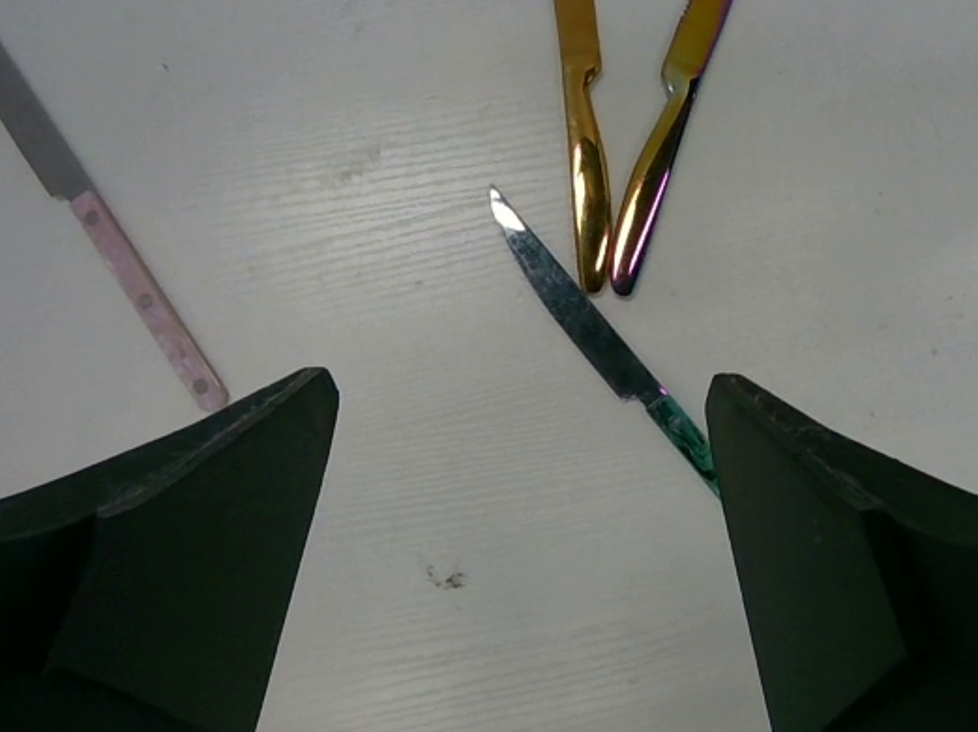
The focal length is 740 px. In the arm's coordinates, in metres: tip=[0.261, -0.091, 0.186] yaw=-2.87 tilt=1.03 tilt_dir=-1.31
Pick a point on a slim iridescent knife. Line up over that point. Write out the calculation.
Slim iridescent knife: pixel (701, 21)
Where the gripper would land: (530, 399)
Error right in the picture ≈ 0.077 m
Error up in the picture ≈ 0.174 m
Picture right, in the arm's axes = (cos(yaw), sin(yaw)) = (cos(-2.87), sin(-2.87)) = (-0.963, -0.268)
Picture up, in the arm's axes = (-sin(yaw), cos(yaw)) = (0.268, -0.963)
Move = error right * picture right + error up * picture up = 0.077 * (-0.963, -0.268) + 0.174 * (0.268, -0.963) = (-0.028, -0.188) m
Target = tip + move = (0.261, -0.091) + (-0.028, -0.188) = (0.233, -0.279) m
Distance to move = sqrt((-0.028)^2 + (-0.188)^2) = 0.190 m
Already lined up (within 0.02 m)? 0.190 >= 0.02, so no
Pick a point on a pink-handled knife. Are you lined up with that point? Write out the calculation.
Pink-handled knife: pixel (23, 115)
Where the gripper would land: (530, 399)
Error right in the picture ≈ -0.235 m
Error up in the picture ≈ 0.128 m
Picture right, in the arm's axes = (cos(yaw), sin(yaw)) = (cos(-2.87), sin(-2.87)) = (-0.963, -0.268)
Picture up, in the arm's axes = (-sin(yaw), cos(yaw)) = (0.268, -0.963)
Move = error right * picture right + error up * picture up = -0.235 * (-0.963, -0.268) + 0.128 * (0.268, -0.963) = (0.261, -0.060) m
Target = tip + move = (0.261, -0.091) + (0.261, -0.060) = (0.522, -0.151) m
Distance to move = sqrt(0.261^2 + (-0.060)^2) = 0.268 m
Lined up (within 0.02 m)? 0.268 >= 0.02, so no
